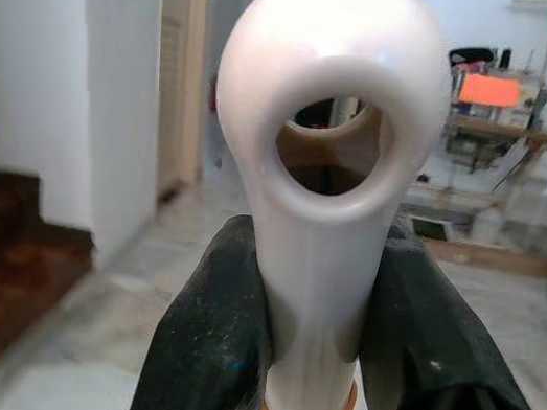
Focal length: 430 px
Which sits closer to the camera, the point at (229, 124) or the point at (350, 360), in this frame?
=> The point at (229, 124)
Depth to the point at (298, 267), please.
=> 6.5 cm
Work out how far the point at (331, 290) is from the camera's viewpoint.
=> 6.7 cm
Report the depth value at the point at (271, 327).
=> 7.6 cm
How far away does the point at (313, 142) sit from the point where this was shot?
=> 7.0 cm
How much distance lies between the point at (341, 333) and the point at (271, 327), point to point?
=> 1.2 cm
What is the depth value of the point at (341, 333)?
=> 7.5 cm
